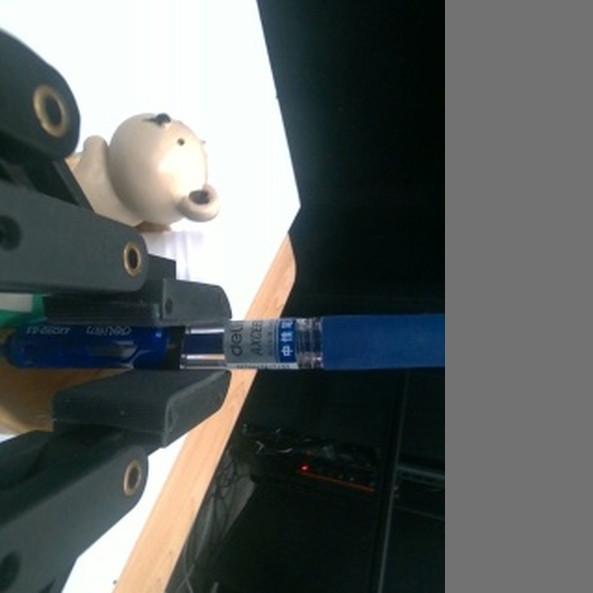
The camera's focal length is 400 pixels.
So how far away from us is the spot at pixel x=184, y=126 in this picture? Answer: 9.8 cm
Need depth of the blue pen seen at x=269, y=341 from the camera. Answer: 8.8 cm
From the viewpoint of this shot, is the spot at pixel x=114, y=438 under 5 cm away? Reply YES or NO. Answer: NO
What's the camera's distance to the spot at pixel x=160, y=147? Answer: 9.1 cm
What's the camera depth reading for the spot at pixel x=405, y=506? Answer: 166.2 cm
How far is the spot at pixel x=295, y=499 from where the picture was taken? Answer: 174.8 cm
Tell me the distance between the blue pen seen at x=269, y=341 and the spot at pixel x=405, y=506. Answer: 195.0 cm
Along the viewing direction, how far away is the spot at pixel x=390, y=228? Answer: 113.7 cm
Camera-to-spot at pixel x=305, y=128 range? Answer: 103.7 cm
